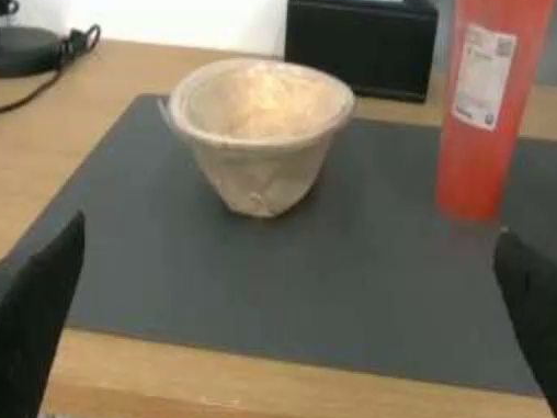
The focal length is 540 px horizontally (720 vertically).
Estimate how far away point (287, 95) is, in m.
0.537
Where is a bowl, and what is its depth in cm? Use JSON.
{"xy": [249, 157], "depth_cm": 39.0}
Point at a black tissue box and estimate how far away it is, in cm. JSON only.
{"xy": [374, 45], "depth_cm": 71.4}
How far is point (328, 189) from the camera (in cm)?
49.9
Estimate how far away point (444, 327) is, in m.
0.350
